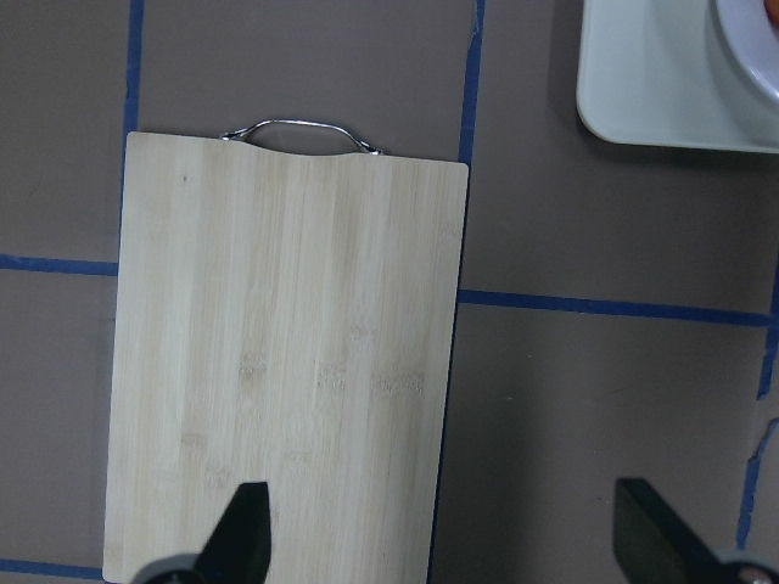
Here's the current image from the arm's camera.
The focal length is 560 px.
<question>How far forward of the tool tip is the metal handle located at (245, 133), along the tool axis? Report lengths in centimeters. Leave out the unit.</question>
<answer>25.3</answer>
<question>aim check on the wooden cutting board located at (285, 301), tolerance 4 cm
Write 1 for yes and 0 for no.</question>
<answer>0</answer>
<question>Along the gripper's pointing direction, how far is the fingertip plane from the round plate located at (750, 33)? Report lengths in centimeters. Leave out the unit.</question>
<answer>24.7</answer>
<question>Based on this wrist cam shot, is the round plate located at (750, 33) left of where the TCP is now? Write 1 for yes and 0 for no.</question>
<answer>0</answer>
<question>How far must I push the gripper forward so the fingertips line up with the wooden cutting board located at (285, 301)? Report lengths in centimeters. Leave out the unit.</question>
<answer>24.5</answer>
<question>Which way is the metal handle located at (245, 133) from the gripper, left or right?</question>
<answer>left</answer>
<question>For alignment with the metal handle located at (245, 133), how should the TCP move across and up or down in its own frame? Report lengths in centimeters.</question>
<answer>left 11.7; up 14.5</answer>
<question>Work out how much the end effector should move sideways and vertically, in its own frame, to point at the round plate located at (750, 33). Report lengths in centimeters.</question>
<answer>right 23.4; up 21.2</answer>
